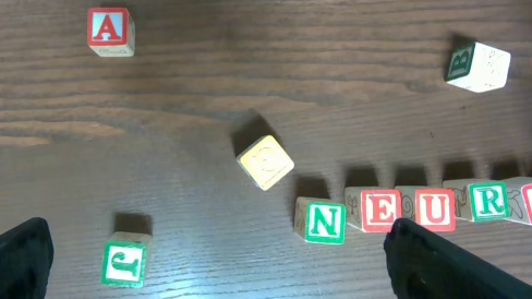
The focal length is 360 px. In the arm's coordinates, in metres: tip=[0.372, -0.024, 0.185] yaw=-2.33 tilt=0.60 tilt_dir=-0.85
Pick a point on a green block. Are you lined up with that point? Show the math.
Green block: pixel (488, 196)
Spot straight below the gripper: (200, 190)
Gap right in the picture ≈ 0.212 m
Gap up in the picture ≈ -0.003 m
Picture right, in the arm's axes = (cos(yaw), sin(yaw)) = (cos(-2.33), sin(-2.33)) = (-0.688, -0.725)
Picture up, in the arm's axes = (-sin(yaw), cos(yaw)) = (0.725, -0.688)
Move = gap right × picture right + gap up × picture up = 0.212 × (-0.688, -0.725) + (-0.003) × (0.725, -0.688) = (-0.148, -0.152) m
Target = tip + move = (0.372, -0.024) + (-0.148, -0.152) = (0.224, -0.176) m
Length of the move = √((-0.148)² + (-0.152)²) = 0.212 m
Lined up (within 0.02 m)? 0.212 ≥ 0.02, so no
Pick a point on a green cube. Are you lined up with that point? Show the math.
Green cube: pixel (321, 215)
Spot straight below the gripper: (200, 190)
Gap right in the picture ≈ 0.088 m
Gap up in the picture ≈ -0.016 m
Picture right, in the arm's axes = (cos(yaw), sin(yaw)) = (cos(-2.33), sin(-2.33)) = (-0.688, -0.725)
Picture up, in the arm's axes = (-sin(yaw), cos(yaw)) = (0.725, -0.688)
Move = gap right × picture right + gap up × picture up = 0.088 × (-0.688, -0.725) + (-0.016) × (0.725, -0.688) = (-0.072, -0.053) m
Target = tip + move = (0.372, -0.024) + (-0.072, -0.053) = (0.300, -0.077) m
Length of the move = √((-0.072)² + (-0.053)²) = 0.089 m
Lined up (within 0.02 m)? 0.089 ≥ 0.02, so no
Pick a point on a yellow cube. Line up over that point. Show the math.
Yellow cube: pixel (265, 162)
Spot straight below the gripper: (200, 190)
Gap right in the picture ≈ 0.047 m
Gap up in the picture ≈ 0.023 m
Picture right, in the arm's axes = (cos(yaw), sin(yaw)) = (cos(-2.33), sin(-2.33)) = (-0.688, -0.725)
Picture up, in the arm's axes = (-sin(yaw), cos(yaw)) = (0.725, -0.688)
Move = gap right × picture right + gap up × picture up = 0.047 × (-0.688, -0.725) + 0.023 × (0.725, -0.688) = (-0.016, -0.050) m
Target = tip + move = (0.372, -0.024) + (-0.016, -0.050) = (0.356, -0.074) m
Length of the move = √((-0.016)² + (-0.050)²) = 0.052 m
Lined up before moving (within 0.02 m)? 0.052 ≥ 0.02, so no
